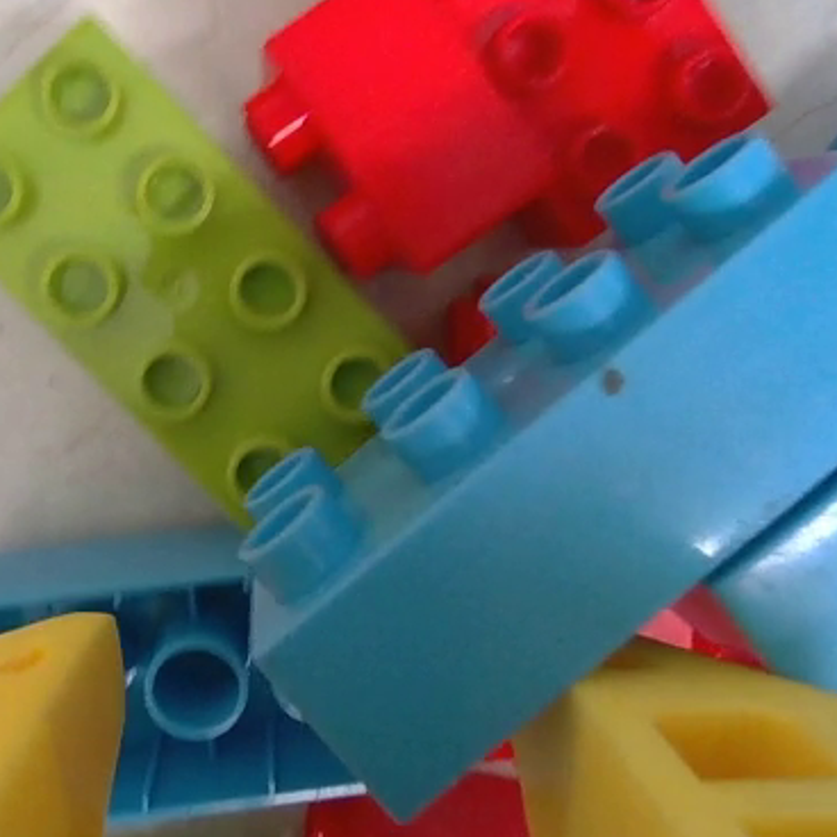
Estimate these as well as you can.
<question>Is the red brick at [503, 28] sitting left or right of the fingertips?</question>
<answer>right</answer>
<question>Please check if the fingers are aligned to the lime plate at [164, 262] within 2 inches.</question>
<answer>yes</answer>
<question>Which direction and how far sideways to align the fingertips with the long blue brick at [640, 435]? No need to be exact.</question>
<answer>1 inch right</answer>
<question>After going 3 inches forward, am I still short of the lime plate at [164, 262]?</question>
<answer>no</answer>
